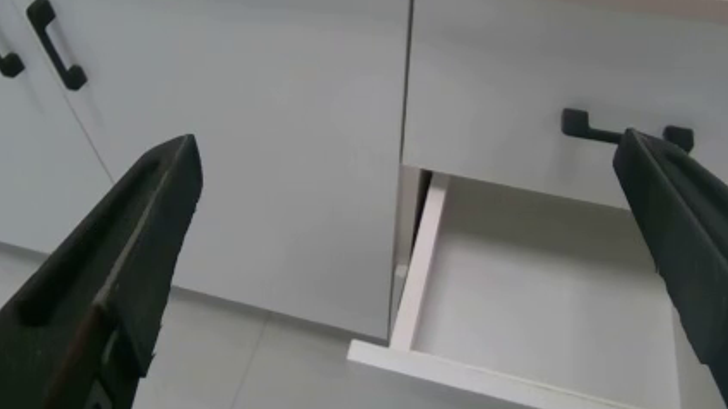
(1) Tell me: the spot at (281, 145) or the spot at (396, 38), which is nearer the camera?
1: the spot at (281, 145) 2: the spot at (396, 38)
Solution: 2: the spot at (396, 38)
(2) Does the spot at (341, 289) or the open drawer located at (544, 291) sit farther from the camera?
1: the open drawer located at (544, 291) 2: the spot at (341, 289)
Solution: 2: the spot at (341, 289)
(3) Tell me the distance between the spot at (24, 91) and the spot at (341, 289).
1: 47 cm 2: 22 cm
Solution: 1: 47 cm
(4) Estimate the camera's range to the spot at (685, 382).
1: 16 cm 2: 31 cm 3: 115 cm 4: 60 cm
Solution: 4: 60 cm
(5) I need to know if the spot at (24, 91) is closer than 50 cm to the camera.
1: No 2: Yes
Solution: 1: No
(6) Estimate the camera's range to the spot at (603, 306).
1: 66 cm 2: 118 cm
Solution: 1: 66 cm
